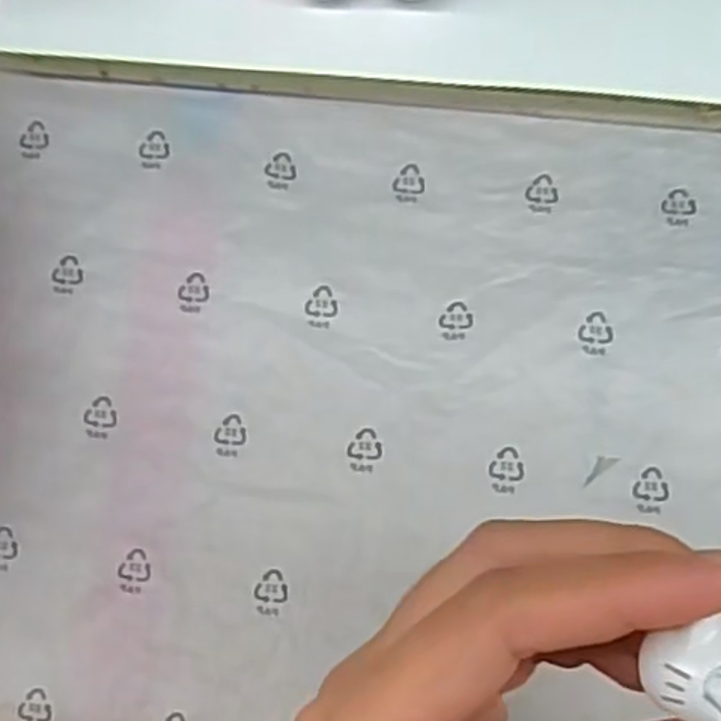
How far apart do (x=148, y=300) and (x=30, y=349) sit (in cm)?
3.8

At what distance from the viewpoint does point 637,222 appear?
27.4cm

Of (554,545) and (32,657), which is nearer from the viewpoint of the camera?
(554,545)

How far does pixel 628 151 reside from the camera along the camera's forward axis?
28.4 cm

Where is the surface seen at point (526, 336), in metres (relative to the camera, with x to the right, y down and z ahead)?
(0.046, -0.006, 0.261)

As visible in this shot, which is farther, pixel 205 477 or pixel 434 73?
pixel 434 73

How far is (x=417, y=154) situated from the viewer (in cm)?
28.8

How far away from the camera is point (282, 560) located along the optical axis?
0.244 m

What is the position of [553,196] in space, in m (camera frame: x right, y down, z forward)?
(0.055, -0.046, 0.278)

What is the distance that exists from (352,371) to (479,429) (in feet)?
0.128

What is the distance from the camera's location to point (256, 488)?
0.253 metres

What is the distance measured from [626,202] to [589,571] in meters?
0.162

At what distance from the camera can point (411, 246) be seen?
0.278 metres

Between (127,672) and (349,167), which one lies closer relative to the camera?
(127,672)

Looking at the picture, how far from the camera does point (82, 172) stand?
29.1cm

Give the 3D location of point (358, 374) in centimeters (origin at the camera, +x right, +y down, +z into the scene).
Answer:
(-0.1, 0.4, 26.0)

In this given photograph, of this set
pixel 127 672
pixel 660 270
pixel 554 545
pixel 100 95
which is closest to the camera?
pixel 554 545

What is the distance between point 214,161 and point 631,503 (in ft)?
0.518

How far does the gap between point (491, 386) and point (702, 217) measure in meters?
0.078

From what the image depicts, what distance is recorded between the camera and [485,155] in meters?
0.286

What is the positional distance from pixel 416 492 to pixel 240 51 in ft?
0.478

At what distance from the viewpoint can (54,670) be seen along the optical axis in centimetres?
23.8

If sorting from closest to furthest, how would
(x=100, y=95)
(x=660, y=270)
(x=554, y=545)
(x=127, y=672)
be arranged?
(x=554, y=545) < (x=127, y=672) < (x=660, y=270) < (x=100, y=95)
